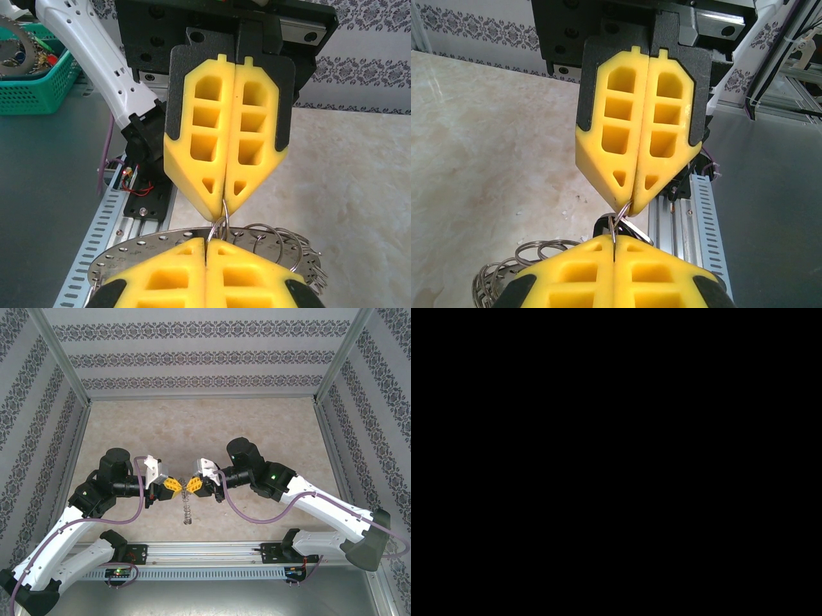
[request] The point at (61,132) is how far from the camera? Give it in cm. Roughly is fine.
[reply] 57
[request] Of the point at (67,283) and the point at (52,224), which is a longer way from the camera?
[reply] point at (52,224)
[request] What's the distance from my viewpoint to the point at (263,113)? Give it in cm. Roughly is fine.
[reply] 10
